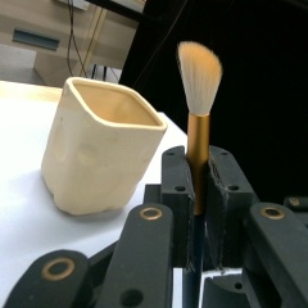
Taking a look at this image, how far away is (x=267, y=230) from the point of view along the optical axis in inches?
2.52

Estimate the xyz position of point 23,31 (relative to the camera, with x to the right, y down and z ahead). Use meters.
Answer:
(-0.588, -0.556, 1.272)

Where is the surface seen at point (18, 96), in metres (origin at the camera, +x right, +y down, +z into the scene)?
(-0.207, -0.088, 0.432)

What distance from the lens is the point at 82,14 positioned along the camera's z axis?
4.432 feet

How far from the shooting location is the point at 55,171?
256 mm

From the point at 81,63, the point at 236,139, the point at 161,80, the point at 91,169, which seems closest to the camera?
the point at 91,169

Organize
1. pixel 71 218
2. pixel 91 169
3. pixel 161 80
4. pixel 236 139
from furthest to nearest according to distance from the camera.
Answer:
pixel 161 80, pixel 236 139, pixel 71 218, pixel 91 169

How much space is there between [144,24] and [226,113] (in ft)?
2.076

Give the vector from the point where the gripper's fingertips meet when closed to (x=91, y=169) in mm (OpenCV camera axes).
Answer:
(-66, 7, 119)

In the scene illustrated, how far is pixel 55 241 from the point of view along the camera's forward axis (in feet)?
0.776

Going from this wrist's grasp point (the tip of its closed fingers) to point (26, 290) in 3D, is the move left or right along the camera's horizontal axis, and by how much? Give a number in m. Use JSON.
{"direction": "left", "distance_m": 0.038}

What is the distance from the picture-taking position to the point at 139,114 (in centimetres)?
28.6

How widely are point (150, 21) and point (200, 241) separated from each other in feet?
4.477

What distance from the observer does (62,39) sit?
138.5 centimetres

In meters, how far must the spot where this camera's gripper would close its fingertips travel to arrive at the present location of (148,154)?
0.146

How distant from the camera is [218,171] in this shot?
0.289ft

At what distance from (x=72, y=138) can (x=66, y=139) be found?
0.038 ft

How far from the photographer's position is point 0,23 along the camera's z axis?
1.205m

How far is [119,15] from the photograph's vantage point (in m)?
1.446

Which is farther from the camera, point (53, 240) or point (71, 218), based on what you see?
point (71, 218)

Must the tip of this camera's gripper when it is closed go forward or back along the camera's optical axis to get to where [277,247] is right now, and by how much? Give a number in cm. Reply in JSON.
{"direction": "back", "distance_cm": 5.3}

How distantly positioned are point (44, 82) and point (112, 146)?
1.768 m

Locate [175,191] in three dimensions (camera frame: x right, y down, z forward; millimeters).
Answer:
(6, 11, 78)

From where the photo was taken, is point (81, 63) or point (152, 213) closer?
point (152, 213)

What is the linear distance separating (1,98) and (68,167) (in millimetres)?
214

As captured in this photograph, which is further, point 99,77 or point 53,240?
point 99,77

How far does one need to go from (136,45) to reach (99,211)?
1.276 meters
